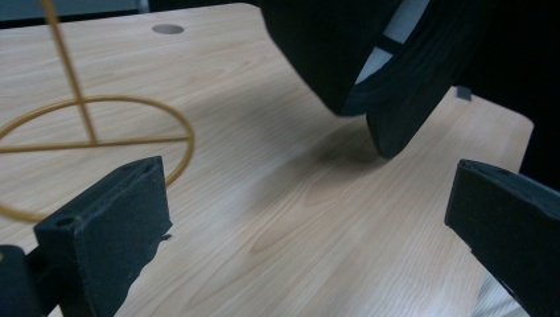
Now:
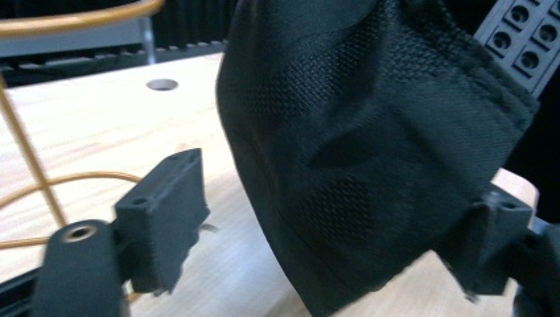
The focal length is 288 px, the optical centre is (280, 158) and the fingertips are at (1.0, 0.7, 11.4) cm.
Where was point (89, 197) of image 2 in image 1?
[107, 116]
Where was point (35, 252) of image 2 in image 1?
[65, 155]
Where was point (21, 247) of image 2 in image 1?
[54, 150]
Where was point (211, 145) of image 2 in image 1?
[222, 79]
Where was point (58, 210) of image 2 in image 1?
[89, 122]
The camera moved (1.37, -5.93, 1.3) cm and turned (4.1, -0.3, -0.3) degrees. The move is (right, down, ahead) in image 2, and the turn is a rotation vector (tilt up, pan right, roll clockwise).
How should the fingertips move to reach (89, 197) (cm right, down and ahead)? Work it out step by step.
In image 1: (107, 116)
Lens distortion: small
Without the rotation = (107, 116) rotated by (-4.1, 0.3, 0.3) degrees = (111, 136)
Parallax in y = 136 − 197 = -61 px
Pixels from centre = 136 − 158 = -22 px
Depth = (focal length × move down − pixels from centre × move ahead) / parallax = (288 × (-5.93) − (-22) × 1.3) / (-61) = (-1707.84 − (-28.6)) / (-61) = -1679.24 / (-61) = 27.5 cm
Right of the camera ≈ -18.5 cm
Down from the camera ≈ 3.7 cm
Offset = (right, down, depth) − fingertips = (-18.5, 3.7, 27.5) − (1.0, 0.7, 11.4) = (-19.5, 3.0, 16.1) cm
Between the fingers? no
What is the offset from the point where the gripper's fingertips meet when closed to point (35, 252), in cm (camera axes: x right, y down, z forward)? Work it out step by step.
In image 1: (65, 155)
Lens distortion: small
Without the rotation = (65, 155) rotated by (-4.1, 0.3, 0.3) degrees = (67, 174)
Parallax in y = 174 − 252 = -78 px
Pixels from centre = 174 − 158 = 16 px
Depth = (focal length × move down − pixels from centre × move ahead) / parallax = (288 × (-5.93) − 16 × 1.3) / (-78) = (-1707.84 − 20.8) / (-78) = -1728.64 / (-78) = 22.2 cm
Right of the camera ≈ -19.1 cm
Down from the camera ≈ 7.3 cm
Offset = (right, down, depth) − fingertips = (-19.1, 7.3, 22.2) − (1.0, 0.7, 11.4) = (-20.1, 6.6, 10.8) cm
Between the fingers? no
